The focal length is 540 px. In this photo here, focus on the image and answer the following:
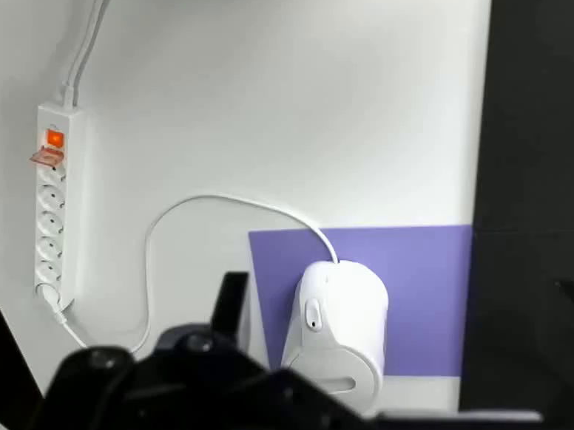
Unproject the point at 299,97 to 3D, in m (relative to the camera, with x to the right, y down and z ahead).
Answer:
(0.016, -0.145, 0.676)

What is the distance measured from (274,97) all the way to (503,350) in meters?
0.49

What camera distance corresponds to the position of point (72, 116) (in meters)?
0.70

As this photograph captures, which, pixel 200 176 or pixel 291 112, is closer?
pixel 291 112

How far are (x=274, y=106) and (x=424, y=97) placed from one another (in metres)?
0.18

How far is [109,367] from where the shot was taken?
104 mm

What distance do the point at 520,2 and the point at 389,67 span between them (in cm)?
15.3

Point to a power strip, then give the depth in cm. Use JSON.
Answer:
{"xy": [49, 211], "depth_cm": 77.1}

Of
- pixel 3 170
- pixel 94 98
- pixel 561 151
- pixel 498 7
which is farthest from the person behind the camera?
pixel 3 170

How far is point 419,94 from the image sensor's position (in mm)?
652

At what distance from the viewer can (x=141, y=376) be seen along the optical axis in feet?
0.37

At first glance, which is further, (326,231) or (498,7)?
(326,231)

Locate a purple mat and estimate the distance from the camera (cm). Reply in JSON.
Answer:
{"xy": [426, 301], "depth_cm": 77.0}

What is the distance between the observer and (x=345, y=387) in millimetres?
626

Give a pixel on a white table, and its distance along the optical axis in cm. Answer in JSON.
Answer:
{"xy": [300, 115], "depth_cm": 68.6}

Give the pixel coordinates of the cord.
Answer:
(147, 277)

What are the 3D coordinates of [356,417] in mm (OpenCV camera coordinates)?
(11, 32, 84)

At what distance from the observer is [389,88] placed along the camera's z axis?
65.4 cm

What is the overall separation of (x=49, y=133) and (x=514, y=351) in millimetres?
710

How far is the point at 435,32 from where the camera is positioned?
62.0 centimetres

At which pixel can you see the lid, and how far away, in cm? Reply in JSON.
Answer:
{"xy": [331, 371], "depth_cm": 61.6}

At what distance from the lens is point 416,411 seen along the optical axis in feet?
2.83
